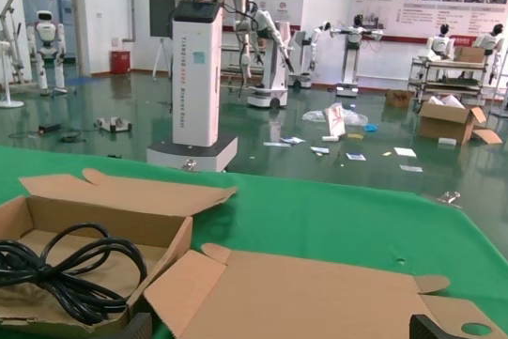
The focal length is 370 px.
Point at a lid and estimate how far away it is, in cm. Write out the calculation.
Location: (126, 193)
Opposite edges: (20, 178), (217, 203)
Size in the image = √((217 - 20)² + (203 - 178)²) = 199 px
Actual size ≈ 30.8 cm
Depth = focal length × actual size / size in the image = 370 × 30.8 / 199 = 57.3 cm
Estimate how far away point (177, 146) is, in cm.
270.2
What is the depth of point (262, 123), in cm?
449.7
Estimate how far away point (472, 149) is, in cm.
401.0
